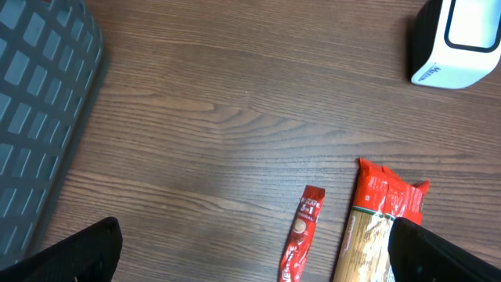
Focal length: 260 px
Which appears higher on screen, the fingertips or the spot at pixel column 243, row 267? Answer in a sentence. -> In the photo, the fingertips appear higher than the spot at pixel column 243, row 267.
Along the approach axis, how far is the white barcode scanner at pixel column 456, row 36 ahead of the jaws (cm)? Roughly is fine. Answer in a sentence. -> In the gripper's forward direction, the gap from the tips to the white barcode scanner at pixel column 456, row 36 measures 28 cm.
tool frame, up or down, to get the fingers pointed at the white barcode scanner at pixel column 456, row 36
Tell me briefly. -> Move up.
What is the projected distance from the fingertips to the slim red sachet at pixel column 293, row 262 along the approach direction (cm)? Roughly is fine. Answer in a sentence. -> Looking down the gripper's axis, the fingertips are behind the slim red sachet at pixel column 293, row 262 by 14 cm.
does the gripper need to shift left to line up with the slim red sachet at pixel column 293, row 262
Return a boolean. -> False
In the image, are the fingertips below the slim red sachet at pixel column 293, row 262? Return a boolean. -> False.
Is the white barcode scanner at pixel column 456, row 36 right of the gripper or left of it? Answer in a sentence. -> Relative to my fingers, the white barcode scanner at pixel column 456, row 36 is on my right.
